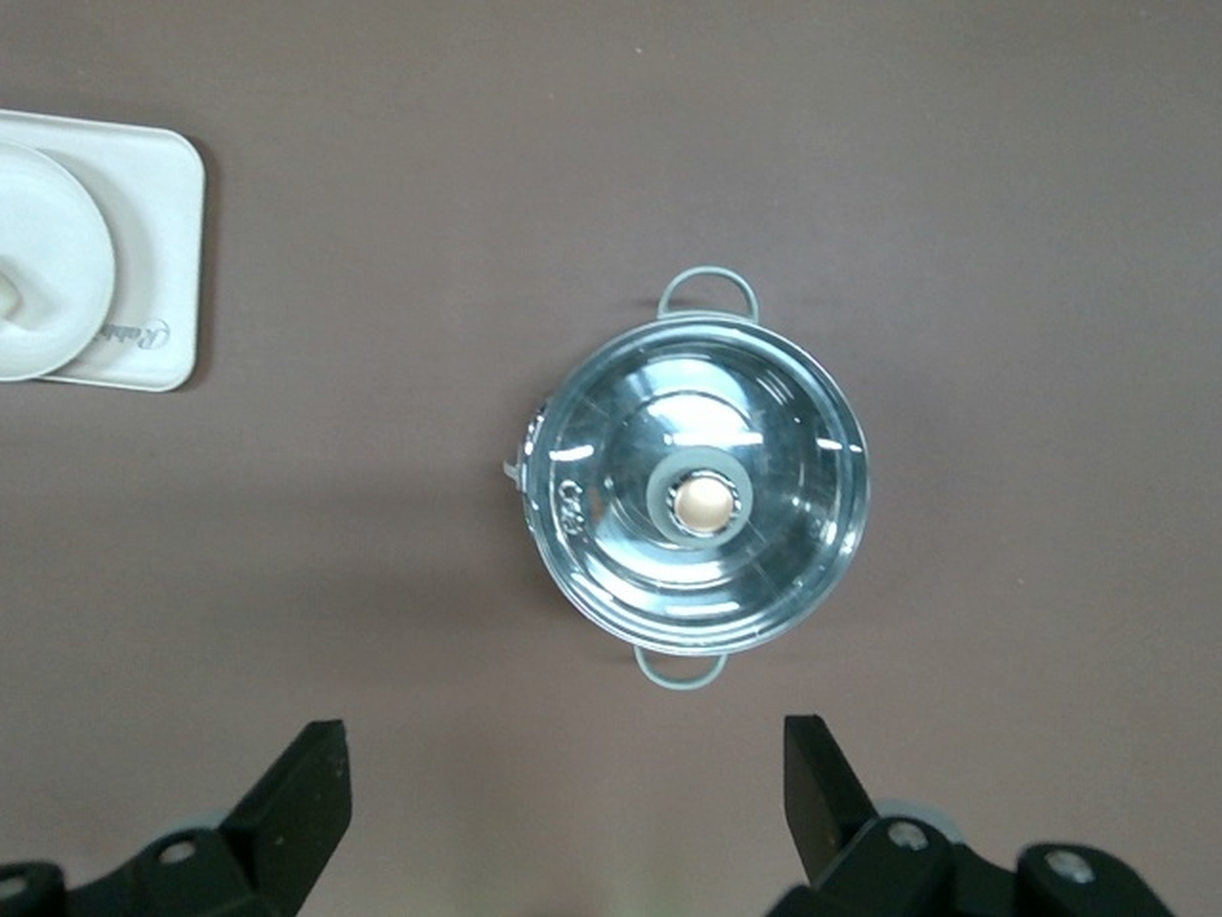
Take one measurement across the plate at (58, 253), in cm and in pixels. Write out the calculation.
Physical span: about 17.2 cm
Opposite edges: (58, 165), (58, 367)
Apparent span = 367 - 165 = 202 px
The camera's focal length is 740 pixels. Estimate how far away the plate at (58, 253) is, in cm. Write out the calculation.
Depth = focal length * physical span / apparent span = 740 * 17.2 / 202 = 63.0 cm
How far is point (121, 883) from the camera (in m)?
0.10
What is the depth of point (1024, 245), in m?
0.62
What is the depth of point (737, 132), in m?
0.62
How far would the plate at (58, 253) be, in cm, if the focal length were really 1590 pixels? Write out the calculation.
Depth = focal length * physical span / apparent span = 1590 * 17.2 / 202 = 135.4 cm
